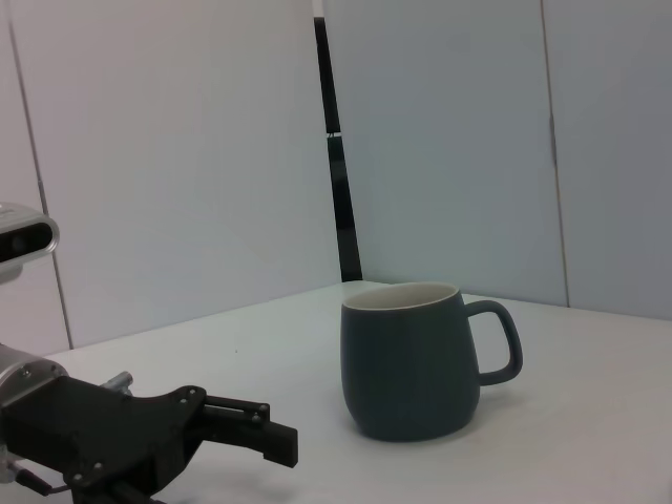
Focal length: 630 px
The cup at pixel (412, 377) has a depth from the camera of 41 cm.
The estimated width of the cup at pixel (412, 377) is 13 cm.
